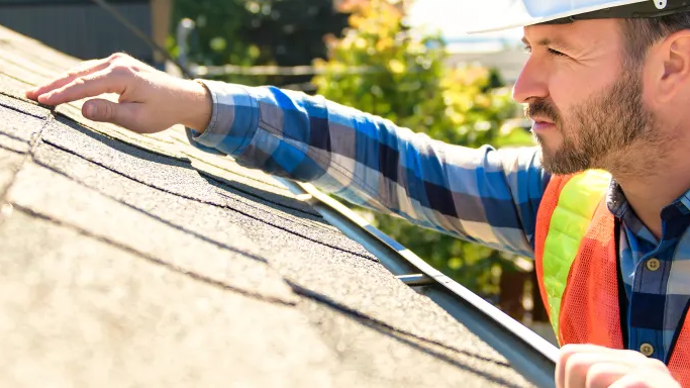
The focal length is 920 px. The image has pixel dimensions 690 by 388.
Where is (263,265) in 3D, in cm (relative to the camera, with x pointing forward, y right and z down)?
(122, -11, 9)

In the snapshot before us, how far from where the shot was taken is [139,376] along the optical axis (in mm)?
710

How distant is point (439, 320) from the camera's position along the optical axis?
1561 mm

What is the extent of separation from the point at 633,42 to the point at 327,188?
1154 millimetres

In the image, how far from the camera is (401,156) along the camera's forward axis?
3231 mm

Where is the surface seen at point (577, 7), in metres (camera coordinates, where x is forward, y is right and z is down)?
(2.49, 0.61, -0.49)

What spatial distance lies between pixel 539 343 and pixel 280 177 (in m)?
1.80

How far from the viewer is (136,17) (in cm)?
1122

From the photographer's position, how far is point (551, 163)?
267cm

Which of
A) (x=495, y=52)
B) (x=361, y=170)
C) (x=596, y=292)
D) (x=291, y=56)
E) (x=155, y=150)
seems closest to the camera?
(x=155, y=150)

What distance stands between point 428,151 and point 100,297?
2511 mm

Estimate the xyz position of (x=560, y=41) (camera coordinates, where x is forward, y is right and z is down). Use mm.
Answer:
(2607, 595, -422)

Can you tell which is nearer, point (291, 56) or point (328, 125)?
point (328, 125)

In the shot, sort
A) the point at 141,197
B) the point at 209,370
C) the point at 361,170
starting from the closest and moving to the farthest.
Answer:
the point at 209,370
the point at 141,197
the point at 361,170

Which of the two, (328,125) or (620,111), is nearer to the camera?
(620,111)

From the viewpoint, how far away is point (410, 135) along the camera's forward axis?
3.29 m

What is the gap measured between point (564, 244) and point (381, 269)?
3.46 ft

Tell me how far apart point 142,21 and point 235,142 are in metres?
8.84

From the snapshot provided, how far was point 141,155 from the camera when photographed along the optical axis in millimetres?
1993

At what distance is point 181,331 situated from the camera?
0.82m

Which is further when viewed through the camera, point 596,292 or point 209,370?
point 596,292

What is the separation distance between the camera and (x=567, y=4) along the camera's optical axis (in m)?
2.52

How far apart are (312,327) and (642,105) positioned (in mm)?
1741
